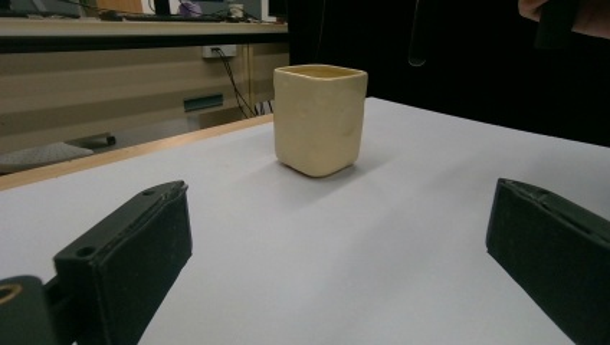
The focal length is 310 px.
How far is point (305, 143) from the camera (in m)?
0.326
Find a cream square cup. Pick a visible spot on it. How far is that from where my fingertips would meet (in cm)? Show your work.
Where the fingertips would meet: at (333, 190), depth ≈ 11.2 cm
Cream square cup: at (321, 89), depth ≈ 29.7 cm
Forward = object depth − fingertip depth = 29.7 − 11.2 = 18.5 cm
Right of the fingertips ≈ 0.6 cm
Down from the fingertips ≈ -8.5 cm
Straight-line distance = √(forward² + right² + down²) = √(18.5² + 0.6² + (-8.5)²) = 20.4 cm
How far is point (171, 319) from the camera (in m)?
0.181
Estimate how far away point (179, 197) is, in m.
0.082
